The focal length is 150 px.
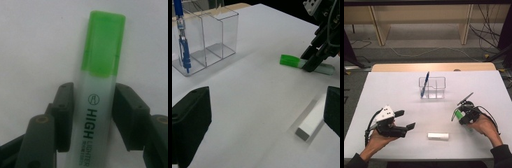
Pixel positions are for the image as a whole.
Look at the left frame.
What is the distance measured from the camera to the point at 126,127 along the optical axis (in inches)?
2.84

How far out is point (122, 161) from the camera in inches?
4.40

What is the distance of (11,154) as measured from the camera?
0.199 feet

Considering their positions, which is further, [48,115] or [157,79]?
[157,79]

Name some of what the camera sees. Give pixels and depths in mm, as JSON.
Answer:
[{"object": "green-capped highlighter", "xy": [98, 101], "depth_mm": 81}]

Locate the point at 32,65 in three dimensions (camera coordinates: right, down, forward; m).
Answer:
(-0.038, -0.014, 0.110)

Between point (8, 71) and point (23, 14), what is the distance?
0.141 feet

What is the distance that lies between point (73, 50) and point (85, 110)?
49 millimetres

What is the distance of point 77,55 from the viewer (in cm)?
11.0

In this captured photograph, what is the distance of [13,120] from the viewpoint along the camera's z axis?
111 millimetres

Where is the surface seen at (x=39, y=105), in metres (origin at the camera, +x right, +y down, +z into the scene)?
(-0.033, 0.016, 0.111)

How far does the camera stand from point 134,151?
11.1 centimetres

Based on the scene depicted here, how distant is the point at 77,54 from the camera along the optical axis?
0.362ft

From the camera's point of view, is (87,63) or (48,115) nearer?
(48,115)

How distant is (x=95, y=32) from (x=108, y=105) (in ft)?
0.153

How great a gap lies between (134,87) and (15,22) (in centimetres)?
9.8

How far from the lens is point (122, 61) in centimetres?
11.0
